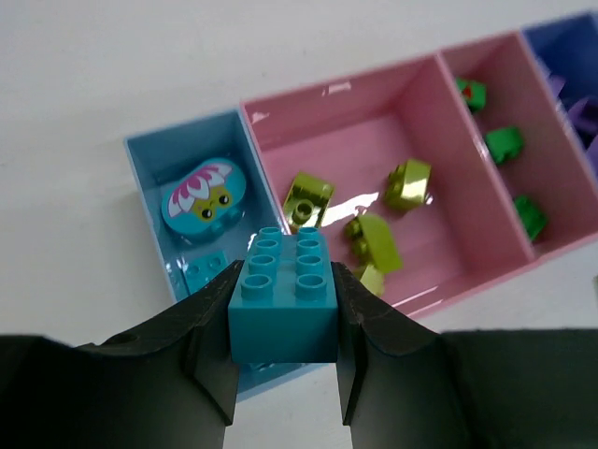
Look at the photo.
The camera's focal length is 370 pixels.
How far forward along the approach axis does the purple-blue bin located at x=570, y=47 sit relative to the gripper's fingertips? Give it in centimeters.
23.5 cm
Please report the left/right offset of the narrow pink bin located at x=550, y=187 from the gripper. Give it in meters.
Right: 0.206 m
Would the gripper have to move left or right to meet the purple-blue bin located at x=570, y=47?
Right
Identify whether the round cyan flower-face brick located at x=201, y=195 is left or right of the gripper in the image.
Left
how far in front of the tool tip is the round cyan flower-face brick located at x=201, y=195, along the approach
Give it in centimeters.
9.6 cm
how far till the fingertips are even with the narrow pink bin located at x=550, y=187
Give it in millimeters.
127 mm
